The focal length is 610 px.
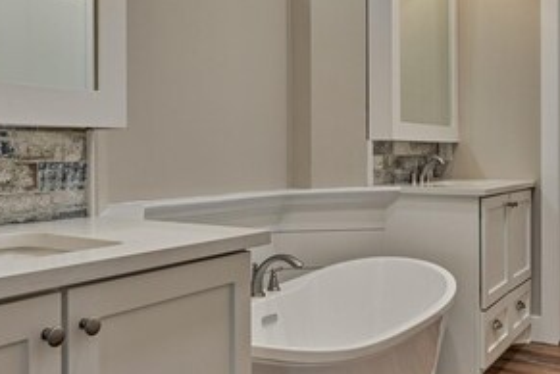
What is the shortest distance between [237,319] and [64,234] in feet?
1.32

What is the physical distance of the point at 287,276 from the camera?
2.77m

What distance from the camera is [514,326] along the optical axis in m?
3.33

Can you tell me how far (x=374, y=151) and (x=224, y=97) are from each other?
94 cm

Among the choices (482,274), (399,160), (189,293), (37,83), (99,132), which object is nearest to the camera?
(189,293)

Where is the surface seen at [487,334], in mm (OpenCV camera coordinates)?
(963, 679, 2930)

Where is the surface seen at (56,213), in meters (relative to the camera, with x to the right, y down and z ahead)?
(-0.56, 0.06, 1.51)

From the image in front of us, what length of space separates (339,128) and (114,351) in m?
2.16

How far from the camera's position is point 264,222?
2696mm

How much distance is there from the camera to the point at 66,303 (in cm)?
88

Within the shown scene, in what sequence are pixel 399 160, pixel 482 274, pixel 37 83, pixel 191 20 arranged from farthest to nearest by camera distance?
pixel 399 160
pixel 482 274
pixel 191 20
pixel 37 83

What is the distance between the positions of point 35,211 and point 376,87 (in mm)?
1981

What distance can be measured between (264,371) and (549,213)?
2421mm

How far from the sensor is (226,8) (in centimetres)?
248

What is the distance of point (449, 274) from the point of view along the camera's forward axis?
2.66m

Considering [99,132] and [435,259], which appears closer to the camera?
[99,132]

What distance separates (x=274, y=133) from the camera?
2811mm

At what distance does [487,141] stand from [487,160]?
0.12 metres

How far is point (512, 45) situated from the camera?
12.0 ft

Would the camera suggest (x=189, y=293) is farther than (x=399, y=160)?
No

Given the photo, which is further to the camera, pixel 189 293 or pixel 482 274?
pixel 482 274

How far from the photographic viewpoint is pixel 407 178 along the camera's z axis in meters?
3.44

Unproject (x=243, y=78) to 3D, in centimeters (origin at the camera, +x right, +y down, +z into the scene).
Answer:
(-16, -47, 259)
